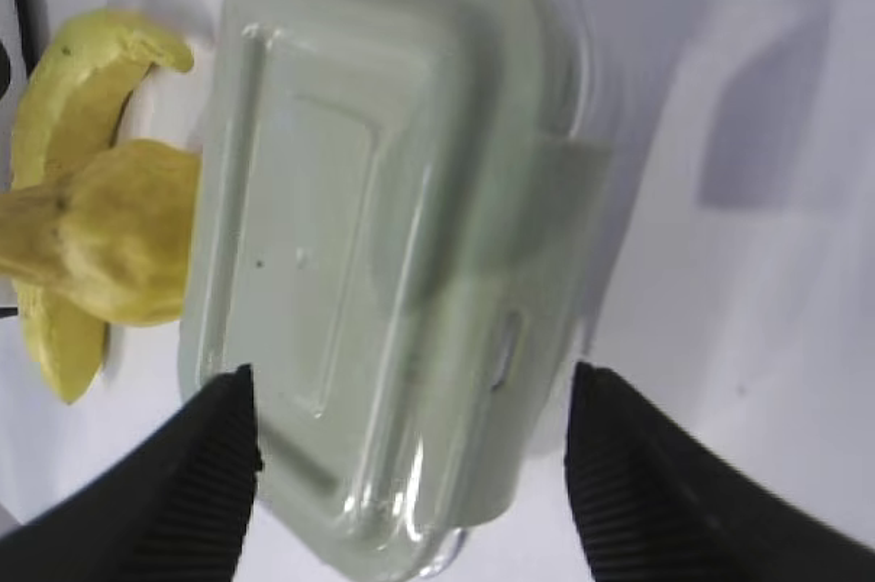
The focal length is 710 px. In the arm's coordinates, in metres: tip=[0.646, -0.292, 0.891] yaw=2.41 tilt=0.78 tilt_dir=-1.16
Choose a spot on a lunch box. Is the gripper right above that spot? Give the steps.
Lunch box: at (381, 206)
Spot straight below the gripper: (488, 383)
Error right in the picture ≈ -0.022 m
Error up in the picture ≈ 0.034 m
Picture right, in the arm's axes = (cos(yaw), sin(yaw)) = (cos(2.41), sin(2.41)) = (-0.744, 0.668)
Picture up, in the arm's axes = (-sin(yaw), cos(yaw)) = (-0.668, -0.744)
Move = error right × picture right + error up × picture up = -0.022 × (-0.744, 0.668) + 0.034 × (-0.668, -0.744) = (-0.006, -0.040) m
Goal = tip + move = (0.646, -0.292) + (-0.006, -0.040) = (0.640, -0.332) m
Distance to move = √((-0.006)² + (-0.040)²) = 0.040 m
Lined up (within 0.02 m)? 0.040 ≥ 0.02, so no
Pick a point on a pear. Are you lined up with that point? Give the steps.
Pear: at (94, 233)
Spot straight below the gripper: (488, 383)
Error right in the picture ≈ -0.155 m
Error up in the picture ≈ 0.021 m
Picture right, in the arm's axes = (cos(yaw), sin(yaw)) = (cos(2.41), sin(2.41)) = (-0.744, 0.668)
Picture up, in the arm's axes = (-sin(yaw), cos(yaw)) = (-0.668, -0.744)
Move = error right × picture right + error up × picture up = -0.155 × (-0.744, 0.668) + 0.021 × (-0.668, -0.744) = (0.101, -0.119) m
Goal = tip + move = (0.646, -0.292) + (0.101, -0.119) = (0.747, -0.411) m
Distance to move = √(0.101² + (-0.119)²) = 0.156 m
Lined up (within 0.02 m)? 0.156 ≥ 0.02, so no
